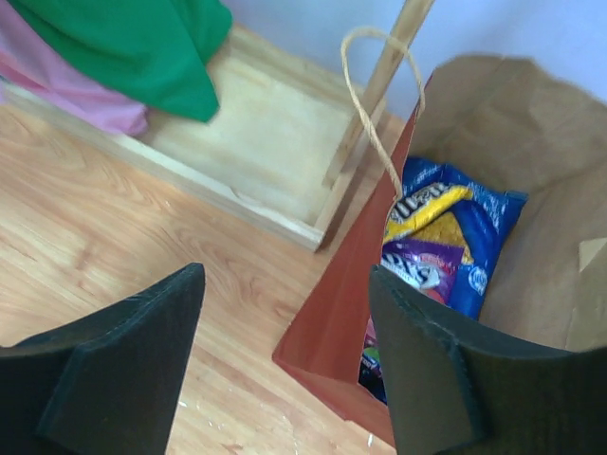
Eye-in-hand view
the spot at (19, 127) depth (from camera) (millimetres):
485
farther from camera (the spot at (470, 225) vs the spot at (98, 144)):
spot at (98, 144)
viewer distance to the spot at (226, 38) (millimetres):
527
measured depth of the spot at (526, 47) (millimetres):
391
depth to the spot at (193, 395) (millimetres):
415
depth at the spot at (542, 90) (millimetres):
299
